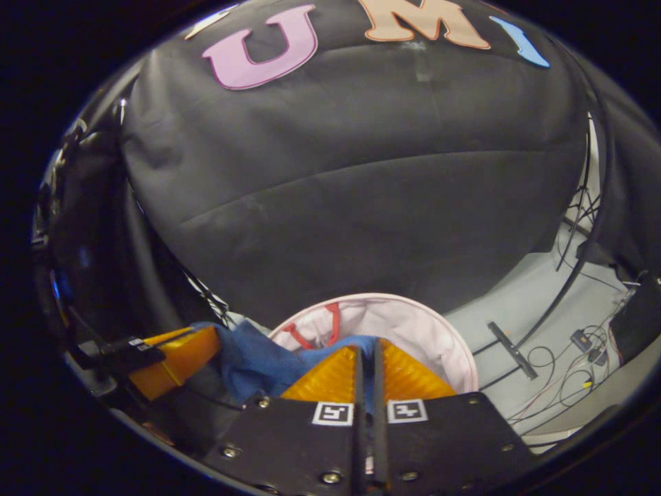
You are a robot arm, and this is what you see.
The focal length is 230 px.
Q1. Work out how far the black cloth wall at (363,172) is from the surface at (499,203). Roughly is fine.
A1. ~0.39m

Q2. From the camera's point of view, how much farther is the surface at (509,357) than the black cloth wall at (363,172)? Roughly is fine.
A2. ~0.23m

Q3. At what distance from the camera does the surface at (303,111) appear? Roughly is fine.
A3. ~0.37m

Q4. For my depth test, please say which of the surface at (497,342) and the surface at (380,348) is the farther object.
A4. the surface at (497,342)

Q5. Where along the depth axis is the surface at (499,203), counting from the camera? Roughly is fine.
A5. ~0.46m

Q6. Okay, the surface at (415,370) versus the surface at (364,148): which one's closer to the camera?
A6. the surface at (415,370)

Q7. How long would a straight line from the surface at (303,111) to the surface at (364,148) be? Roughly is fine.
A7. ~0.16m

